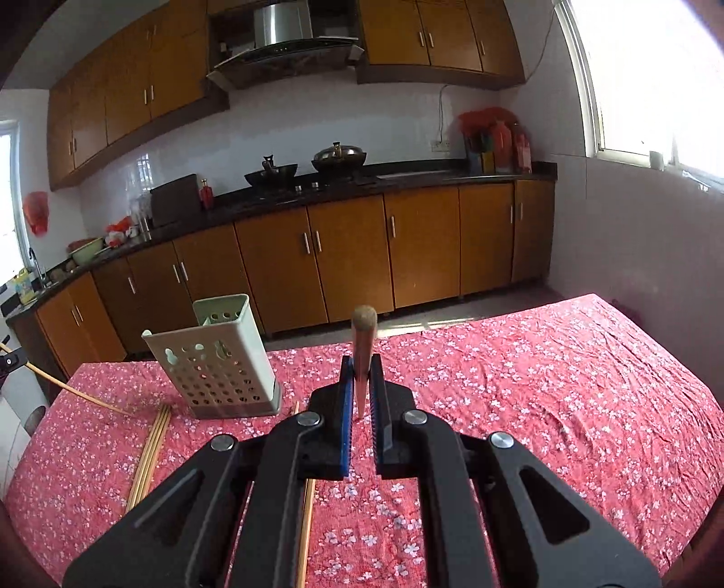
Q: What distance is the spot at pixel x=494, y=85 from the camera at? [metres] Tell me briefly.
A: 1.5m, roughly.
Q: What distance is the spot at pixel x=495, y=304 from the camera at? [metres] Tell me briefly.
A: 1.6m, roughly.
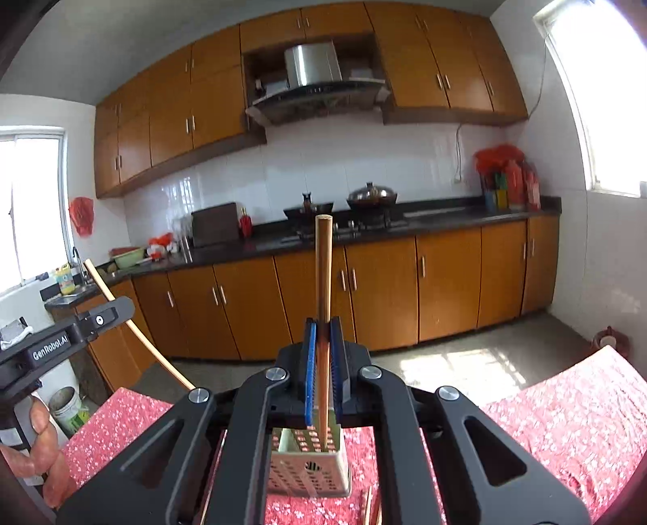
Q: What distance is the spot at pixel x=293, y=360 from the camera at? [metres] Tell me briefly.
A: 0.1m, roughly.
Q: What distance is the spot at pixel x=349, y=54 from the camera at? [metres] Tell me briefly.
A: 1.4m, roughly.
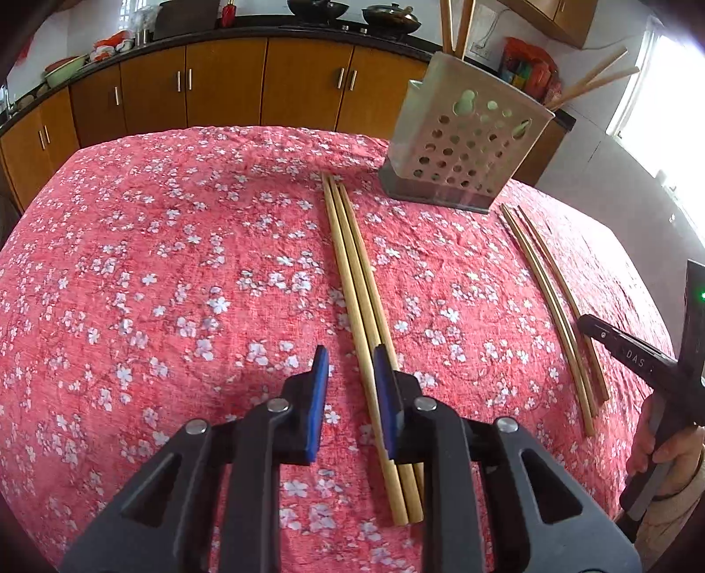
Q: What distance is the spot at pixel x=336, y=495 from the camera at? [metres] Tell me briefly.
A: 0.1m, roughly.
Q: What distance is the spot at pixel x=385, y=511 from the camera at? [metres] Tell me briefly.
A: 0.1m, roughly.
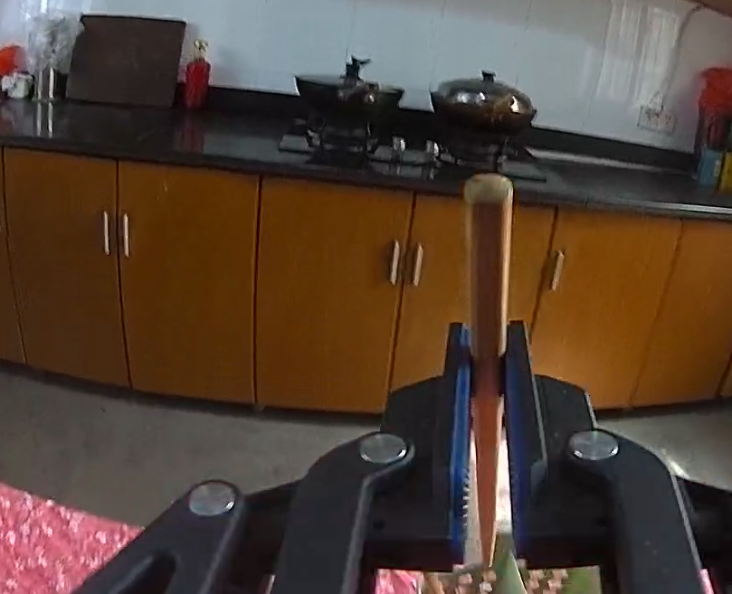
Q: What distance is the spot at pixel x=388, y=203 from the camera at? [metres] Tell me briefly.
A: 1.3m, roughly.
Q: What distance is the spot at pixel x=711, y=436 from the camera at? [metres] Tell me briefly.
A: 1.6m, roughly.
